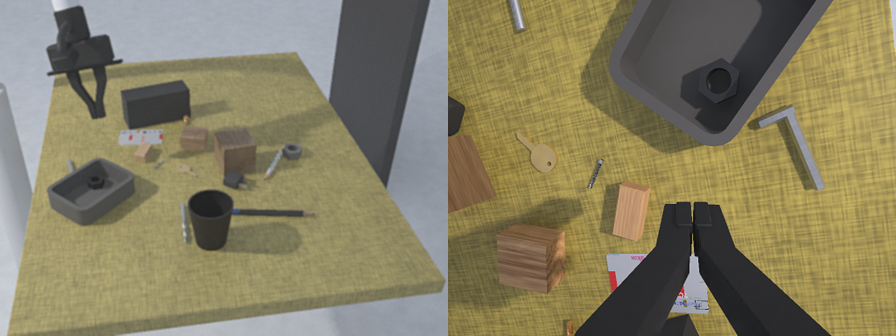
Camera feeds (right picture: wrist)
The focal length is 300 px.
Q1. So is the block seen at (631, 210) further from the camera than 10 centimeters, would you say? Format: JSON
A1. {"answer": true}

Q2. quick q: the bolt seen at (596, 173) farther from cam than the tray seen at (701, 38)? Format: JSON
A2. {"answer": true}

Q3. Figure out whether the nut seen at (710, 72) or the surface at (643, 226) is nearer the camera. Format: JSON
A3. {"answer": "nut seen at (710, 72)"}

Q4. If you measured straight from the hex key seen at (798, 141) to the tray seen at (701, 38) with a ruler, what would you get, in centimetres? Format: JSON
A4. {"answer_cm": 9.8}

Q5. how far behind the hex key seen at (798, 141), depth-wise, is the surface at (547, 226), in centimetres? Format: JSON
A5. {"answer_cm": 6.9}

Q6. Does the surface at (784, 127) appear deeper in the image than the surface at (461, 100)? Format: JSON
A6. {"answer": false}

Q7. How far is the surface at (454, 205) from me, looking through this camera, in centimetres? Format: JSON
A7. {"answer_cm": 24.2}

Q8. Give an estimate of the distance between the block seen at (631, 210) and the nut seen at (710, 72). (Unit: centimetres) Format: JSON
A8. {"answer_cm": 11.7}

